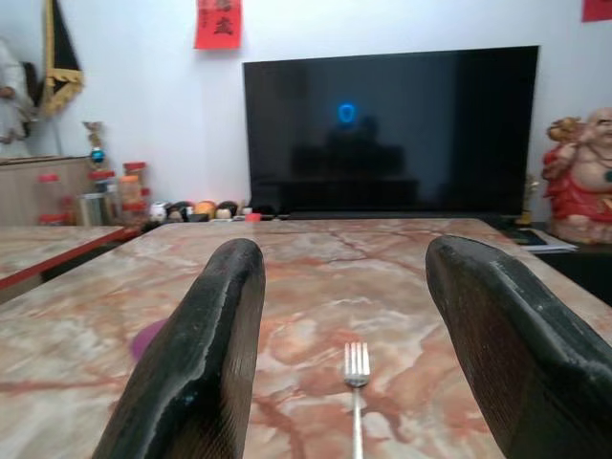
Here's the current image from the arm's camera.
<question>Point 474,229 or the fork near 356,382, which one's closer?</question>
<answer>The fork near 356,382 is closer.</answer>
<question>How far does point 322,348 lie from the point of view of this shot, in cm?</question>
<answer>Somewhere near 43.2 cm.</answer>
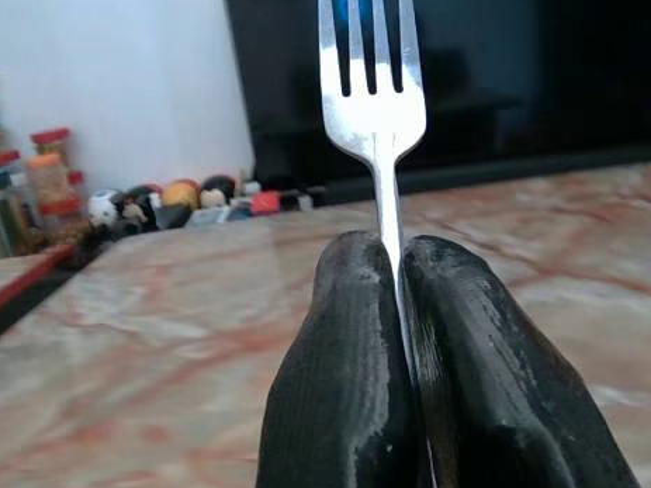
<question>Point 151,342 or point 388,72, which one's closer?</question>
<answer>Point 388,72 is closer.</answer>
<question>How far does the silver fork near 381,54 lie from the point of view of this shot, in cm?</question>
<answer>Somewhere near 12.7 cm.</answer>
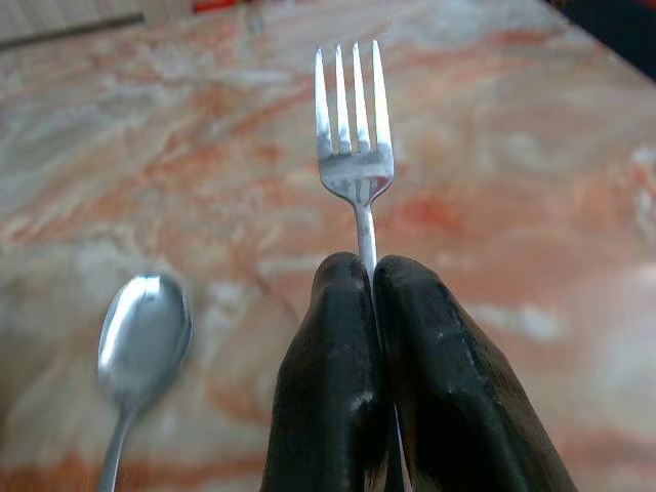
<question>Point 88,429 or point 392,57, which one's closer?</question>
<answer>Point 88,429 is closer.</answer>
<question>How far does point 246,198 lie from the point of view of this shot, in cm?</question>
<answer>Somewhere near 24.9 cm.</answer>
